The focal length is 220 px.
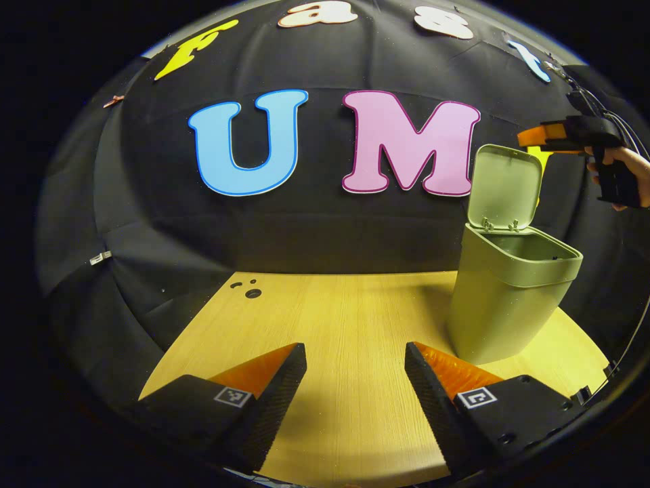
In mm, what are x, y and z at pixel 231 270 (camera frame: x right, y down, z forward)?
(-347, 105, 741)

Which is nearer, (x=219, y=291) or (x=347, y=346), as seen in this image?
(x=347, y=346)

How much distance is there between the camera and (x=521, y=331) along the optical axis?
249 millimetres

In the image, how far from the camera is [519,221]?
345 millimetres

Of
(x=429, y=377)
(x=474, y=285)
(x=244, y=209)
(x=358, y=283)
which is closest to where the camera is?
(x=429, y=377)

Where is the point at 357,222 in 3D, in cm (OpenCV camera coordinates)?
(8.7, -6.5, 57.0)

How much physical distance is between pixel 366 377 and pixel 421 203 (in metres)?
0.478

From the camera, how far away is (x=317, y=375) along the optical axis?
35.1 cm

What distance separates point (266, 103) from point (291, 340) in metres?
0.623

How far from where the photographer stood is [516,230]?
0.347 metres

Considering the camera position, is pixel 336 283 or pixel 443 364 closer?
pixel 443 364

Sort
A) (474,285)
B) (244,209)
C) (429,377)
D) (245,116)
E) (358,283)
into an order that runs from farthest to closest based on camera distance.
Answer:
(358,283)
(244,209)
(245,116)
(474,285)
(429,377)

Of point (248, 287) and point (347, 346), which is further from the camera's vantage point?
point (248, 287)

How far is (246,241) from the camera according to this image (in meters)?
0.628

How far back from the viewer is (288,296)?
0.629 meters

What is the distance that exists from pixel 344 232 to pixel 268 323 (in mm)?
345

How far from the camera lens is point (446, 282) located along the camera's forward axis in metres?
0.637

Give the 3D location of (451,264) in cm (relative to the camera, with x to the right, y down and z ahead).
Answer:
(40.7, 7.5, 61.1)

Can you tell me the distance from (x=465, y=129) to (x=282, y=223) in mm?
557

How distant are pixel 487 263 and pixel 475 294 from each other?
79 millimetres

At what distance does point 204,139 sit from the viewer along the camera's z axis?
433 mm

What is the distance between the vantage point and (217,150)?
448 millimetres

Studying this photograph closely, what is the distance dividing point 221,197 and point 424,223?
0.554 metres
